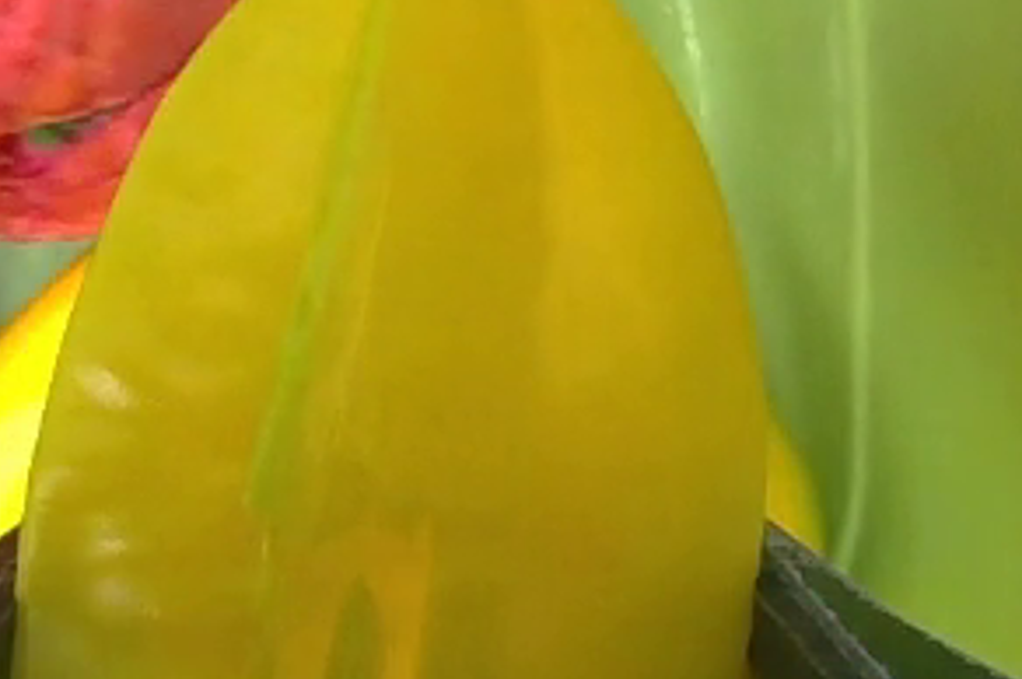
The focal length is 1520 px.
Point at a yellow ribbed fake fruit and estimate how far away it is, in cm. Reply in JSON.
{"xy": [404, 215], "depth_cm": 10.6}
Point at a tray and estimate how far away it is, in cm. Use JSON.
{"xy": [946, 36], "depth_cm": 17.4}
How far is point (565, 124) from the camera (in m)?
0.11
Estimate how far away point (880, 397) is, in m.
0.20
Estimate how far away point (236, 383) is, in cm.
10.5
